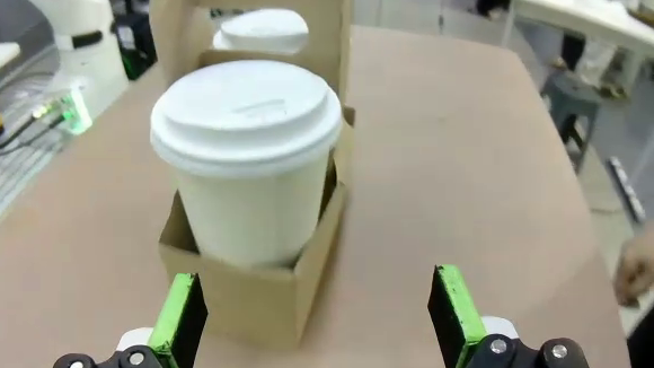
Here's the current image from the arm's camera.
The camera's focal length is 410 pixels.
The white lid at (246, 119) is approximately 3.3 inches in width.
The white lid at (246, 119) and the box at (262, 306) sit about 4.8 inches from each other.
